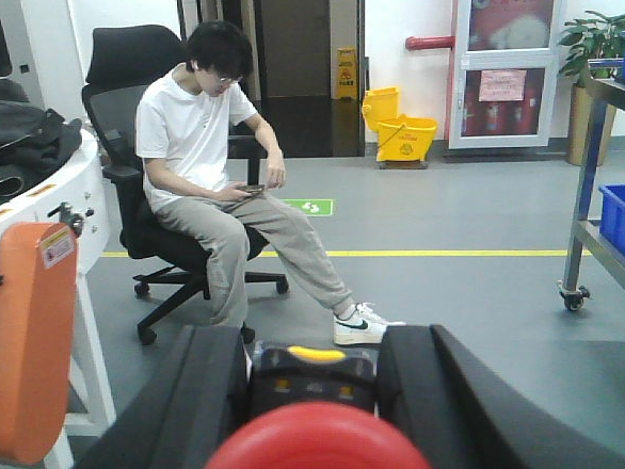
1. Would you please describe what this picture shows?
A person in a white T-shirt and grey trousers sits on a black office chair looking down at a phone in a room with a grey floor, with a yellow mop bucket in the background and a dark gripper with a rounded red object at the bottom.
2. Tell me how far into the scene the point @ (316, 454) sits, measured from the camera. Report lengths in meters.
0.07 m.
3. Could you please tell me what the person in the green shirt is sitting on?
The shirt is white; they're on a black office chair.
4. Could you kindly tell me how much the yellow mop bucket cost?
I can't tell its price from the photo.
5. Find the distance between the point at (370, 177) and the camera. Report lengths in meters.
3.74 m.
